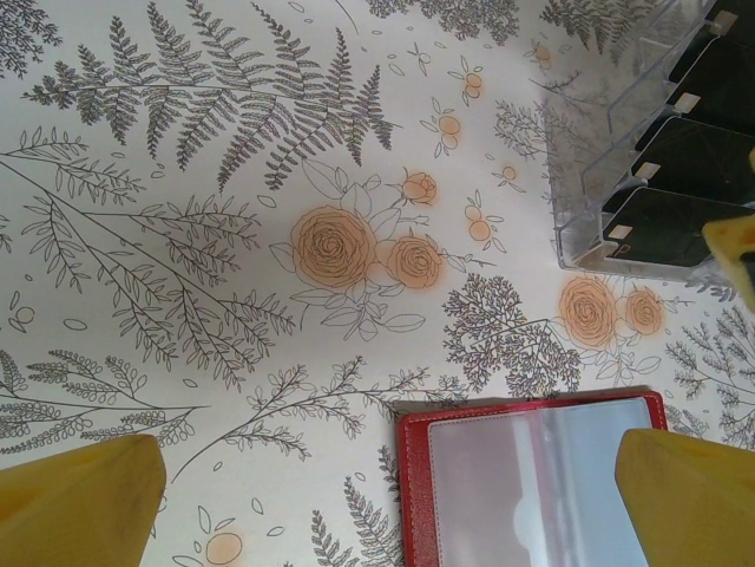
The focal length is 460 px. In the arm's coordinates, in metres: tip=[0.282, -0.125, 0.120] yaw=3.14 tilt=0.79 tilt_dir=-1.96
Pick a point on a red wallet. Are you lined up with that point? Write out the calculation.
Red wallet: at (415, 443)
Spot straight below the gripper: (297, 433)
Gap right in the image ~ 0.051 m
Gap up in the image ~ -0.005 m
Image right, in the arm's axes = (cos(yaw), sin(yaw)) = (cos(3.14), sin(3.14)) = (-1.000, 0.002)
Image up, in the arm's axes = (-sin(yaw), cos(yaw)) = (-0.002, -1.000)
Move = gap right * image right + gap up * image up = 0.051 * (-1.000, 0.002) + (-0.005) * (-0.002, -1.000) = (-0.051, 0.005) m
Goal = tip + move = (0.282, -0.125) + (-0.051, 0.005) = (0.231, -0.120) m
Distance to move = sqrt((-0.051)**2 + 0.005**2) = 0.051 m
Lined up (within 0.02 m)? 0.051 >= 0.02, so no
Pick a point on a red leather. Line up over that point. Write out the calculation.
Red leather: at (415, 473)
Spot straight below the gripper: (297, 433)
Gap right in the image ~ 0.050 m
Gap up in the image ~ -0.017 m
Image right, in the arm's axes = (cos(yaw), sin(yaw)) = (cos(3.14), sin(3.14)) = (-1.000, 0.002)
Image up, in the arm's axes = (-sin(yaw), cos(yaw)) = (-0.002, -1.000)
Move = gap right * image right + gap up * image up = 0.050 * (-1.000, 0.002) + (-0.017) * (-0.002, -1.000) = (-0.050, 0.017) m
Goal = tip + move = (0.282, -0.125) + (-0.050, 0.017) = (0.232, -0.108) m
Distance to move = sqrt((-0.050)**2 + 0.017**2) = 0.053 m
Lined up already (within 0.02 m)? 0.053 >= 0.02, so no
